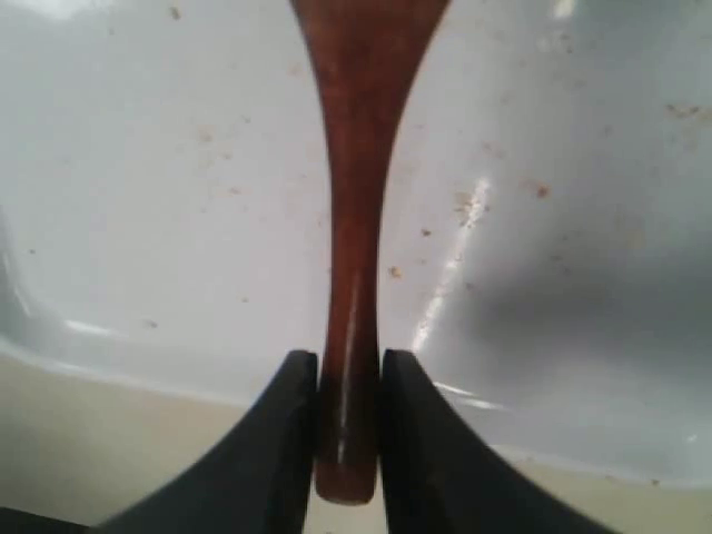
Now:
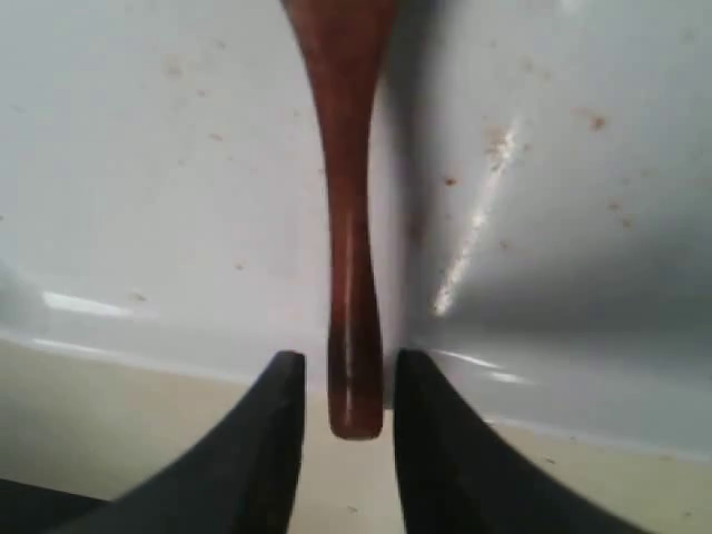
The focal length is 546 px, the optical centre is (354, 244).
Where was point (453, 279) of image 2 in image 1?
[428, 315]
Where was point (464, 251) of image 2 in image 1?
[437, 292]
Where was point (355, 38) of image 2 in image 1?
moved
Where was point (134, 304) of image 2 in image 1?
[143, 332]
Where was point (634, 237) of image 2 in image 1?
[574, 283]
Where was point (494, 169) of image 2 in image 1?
[462, 225]
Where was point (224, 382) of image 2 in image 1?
[222, 405]
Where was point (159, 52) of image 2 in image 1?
[192, 123]
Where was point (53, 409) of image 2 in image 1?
[52, 433]
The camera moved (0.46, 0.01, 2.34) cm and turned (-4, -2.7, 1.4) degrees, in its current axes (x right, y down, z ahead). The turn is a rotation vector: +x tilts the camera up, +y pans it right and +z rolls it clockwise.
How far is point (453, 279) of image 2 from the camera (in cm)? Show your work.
Same point in image 1: (428, 315)
Lens distortion: small
Corrected for the turn = (428, 315) rotated by (4, 2.7, -1.4) degrees = (455, 275)
Parallax in y = 275 - 279 = -4 px, too small to triangulate
Estimated depth ~ 13.1 cm
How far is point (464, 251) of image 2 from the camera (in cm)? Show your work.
Same point in image 1: (437, 292)
Lens distortion: small
Corrected for the turn = (437, 292) rotated by (4, 2.7, -1.4) degrees = (464, 252)
Parallax in y = 252 - 251 = 1 px, too small to triangulate
Estimated depth ~ 12.6 cm
